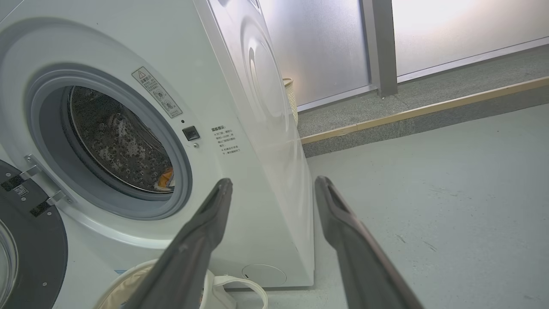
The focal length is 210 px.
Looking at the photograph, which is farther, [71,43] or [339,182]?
[339,182]

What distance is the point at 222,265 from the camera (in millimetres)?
515

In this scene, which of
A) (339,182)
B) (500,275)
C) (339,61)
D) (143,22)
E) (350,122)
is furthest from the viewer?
(339,61)

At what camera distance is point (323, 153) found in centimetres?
106.7

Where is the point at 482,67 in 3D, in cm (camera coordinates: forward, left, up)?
(101.3, -106.1, 43.7)

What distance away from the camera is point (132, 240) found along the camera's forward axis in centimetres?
52.6

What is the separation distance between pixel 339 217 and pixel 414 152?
95.6cm

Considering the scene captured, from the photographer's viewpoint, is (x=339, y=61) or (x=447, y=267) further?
(x=339, y=61)

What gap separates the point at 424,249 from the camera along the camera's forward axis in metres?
0.536

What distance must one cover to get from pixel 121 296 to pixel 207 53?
0.601 meters

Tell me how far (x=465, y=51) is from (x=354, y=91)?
0.579m

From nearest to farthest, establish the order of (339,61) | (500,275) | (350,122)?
(500,275) < (350,122) < (339,61)

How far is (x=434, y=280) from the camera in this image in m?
0.471

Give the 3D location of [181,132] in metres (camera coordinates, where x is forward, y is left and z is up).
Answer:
(0.348, 0.149, 0.035)

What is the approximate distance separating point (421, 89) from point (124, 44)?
1.227m

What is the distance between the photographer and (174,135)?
1.157 ft

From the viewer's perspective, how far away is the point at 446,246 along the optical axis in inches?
20.59

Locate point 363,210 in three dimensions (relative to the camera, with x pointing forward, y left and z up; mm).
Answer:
(706, -305, -189)

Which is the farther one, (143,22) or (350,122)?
(350,122)

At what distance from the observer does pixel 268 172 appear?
1.197 feet

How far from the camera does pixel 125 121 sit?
0.530 meters

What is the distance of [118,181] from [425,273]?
2.580 feet

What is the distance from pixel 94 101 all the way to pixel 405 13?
1.305 meters
